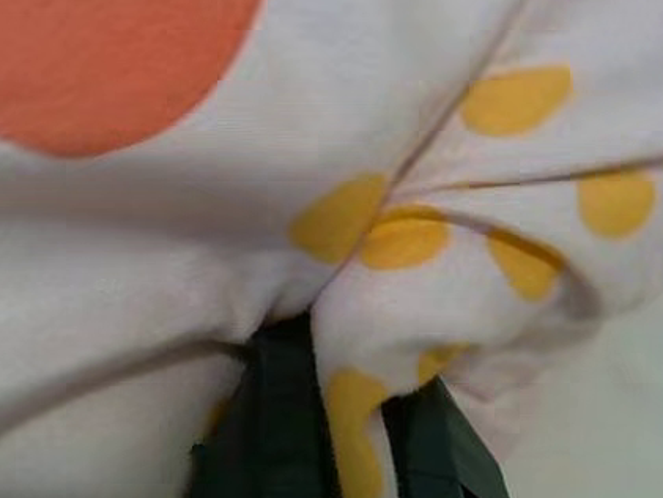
Work out how far the pillow near x=79, y=224 is from the camera's viewpoint. 2.6in
Where along the depth axis is point x=500, y=35, counting from the camera? 3.0in
please estimate depth for point x=350, y=489 2.6in
So how far away from us is point x=55, y=13 in this picture? 2.5in
